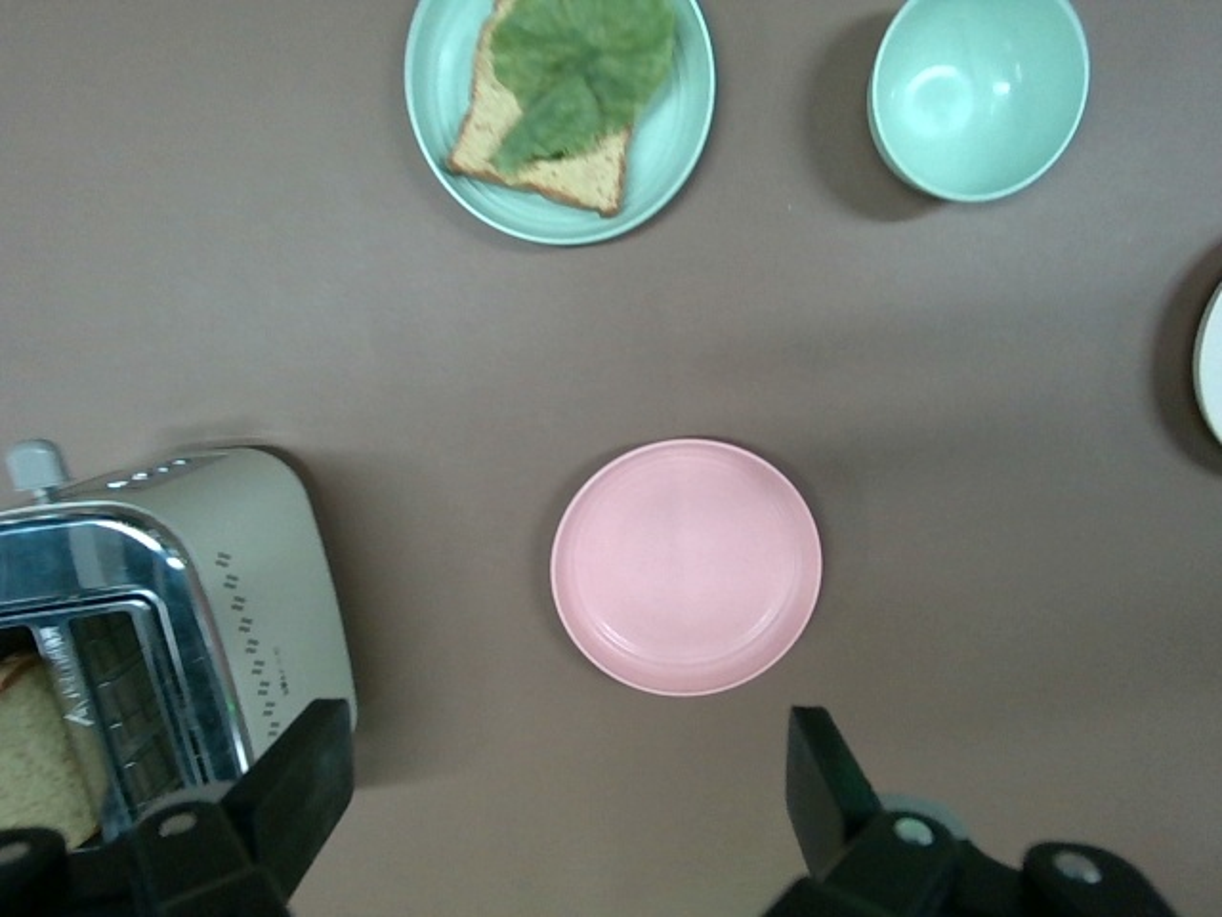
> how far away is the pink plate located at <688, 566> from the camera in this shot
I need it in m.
Approximately 0.56m.
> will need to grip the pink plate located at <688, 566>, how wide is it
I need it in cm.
Approximately 20cm.
